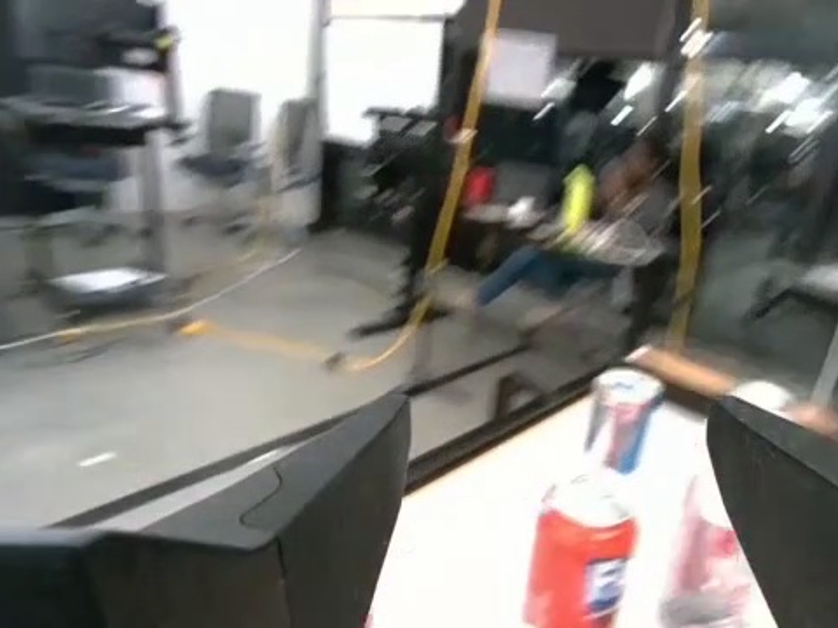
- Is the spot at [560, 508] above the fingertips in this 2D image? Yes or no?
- No.
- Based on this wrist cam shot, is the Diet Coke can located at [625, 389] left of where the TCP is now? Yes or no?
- no
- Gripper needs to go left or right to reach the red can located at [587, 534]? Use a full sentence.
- In this image, the red can located at [587, 534] sits on the gripper's right.
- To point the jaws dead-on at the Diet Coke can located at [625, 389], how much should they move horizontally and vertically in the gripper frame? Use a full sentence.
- Aligning the claw with the Diet Coke can located at [625, 389] in the tool frame takes 8.9 centimetres to the right and 16.0 centimetres down.
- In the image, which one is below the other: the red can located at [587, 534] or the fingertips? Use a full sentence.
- The red can located at [587, 534] appears below the fingertips in the image.
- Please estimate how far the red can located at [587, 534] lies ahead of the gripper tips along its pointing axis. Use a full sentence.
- Looking down the gripper's axis, the fingertips are behind the red can located at [587, 534] by 16.3 centimetres.
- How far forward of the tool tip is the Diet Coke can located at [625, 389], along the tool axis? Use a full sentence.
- To be level with the Diet Coke can located at [625, 389], the gripper must still advance 32.5 centimetres.
